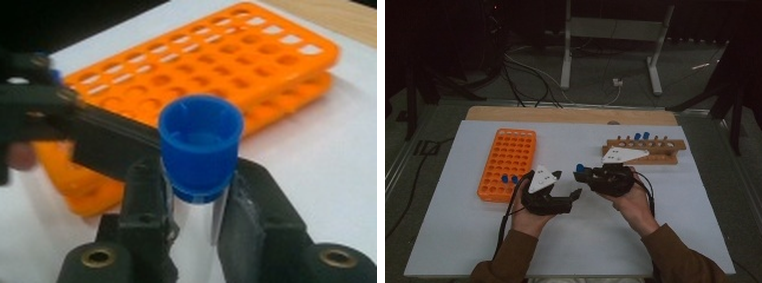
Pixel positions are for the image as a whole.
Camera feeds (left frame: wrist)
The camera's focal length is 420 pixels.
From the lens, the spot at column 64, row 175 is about 0.269 meters away.
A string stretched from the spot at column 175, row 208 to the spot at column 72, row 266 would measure 0.023 meters.
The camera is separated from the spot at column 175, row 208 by 0.079 meters.
